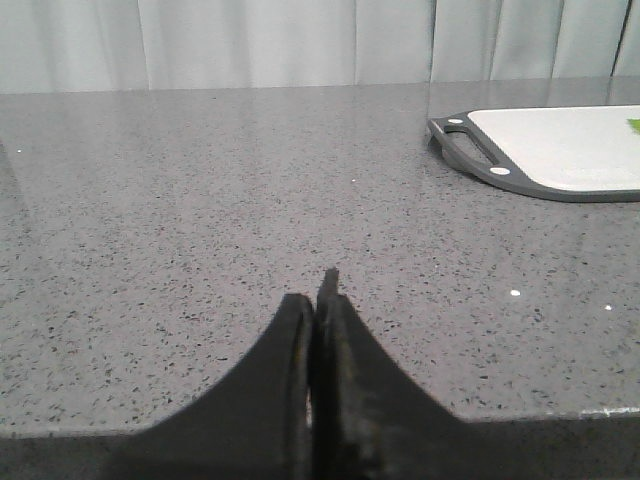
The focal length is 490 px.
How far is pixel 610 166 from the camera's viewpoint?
15.75 inches

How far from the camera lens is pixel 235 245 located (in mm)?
310

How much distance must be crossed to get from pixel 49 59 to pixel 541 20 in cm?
72.2

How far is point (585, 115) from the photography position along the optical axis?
53.9 cm

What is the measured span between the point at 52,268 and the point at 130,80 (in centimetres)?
52.2

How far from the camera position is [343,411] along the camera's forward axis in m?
0.074

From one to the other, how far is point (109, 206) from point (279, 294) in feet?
0.587

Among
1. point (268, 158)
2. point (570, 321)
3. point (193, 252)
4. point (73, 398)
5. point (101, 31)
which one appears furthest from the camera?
point (101, 31)

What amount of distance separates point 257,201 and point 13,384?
0.655 feet

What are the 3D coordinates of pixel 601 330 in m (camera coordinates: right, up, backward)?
(0.130, -0.052, -0.230)

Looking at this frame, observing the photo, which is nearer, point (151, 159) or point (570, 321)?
point (570, 321)

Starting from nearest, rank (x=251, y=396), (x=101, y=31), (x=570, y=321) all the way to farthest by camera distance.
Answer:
(x=251, y=396) → (x=570, y=321) → (x=101, y=31)

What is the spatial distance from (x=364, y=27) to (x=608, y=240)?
51.5 centimetres

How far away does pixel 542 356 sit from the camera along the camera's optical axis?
0.705 ft

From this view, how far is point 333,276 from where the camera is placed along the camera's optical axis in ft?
0.453

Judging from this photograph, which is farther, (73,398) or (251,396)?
(73,398)

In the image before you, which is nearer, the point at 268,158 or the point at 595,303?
the point at 595,303

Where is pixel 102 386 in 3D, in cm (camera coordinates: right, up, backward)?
(-9.1, -7.0, -20.6)

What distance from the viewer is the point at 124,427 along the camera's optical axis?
187mm

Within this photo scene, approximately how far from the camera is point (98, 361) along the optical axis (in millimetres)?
219

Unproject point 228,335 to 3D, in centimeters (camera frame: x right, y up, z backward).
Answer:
(-4.4, -5.6, -23.3)

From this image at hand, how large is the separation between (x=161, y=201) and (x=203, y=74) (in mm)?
423

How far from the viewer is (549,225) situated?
0.325m
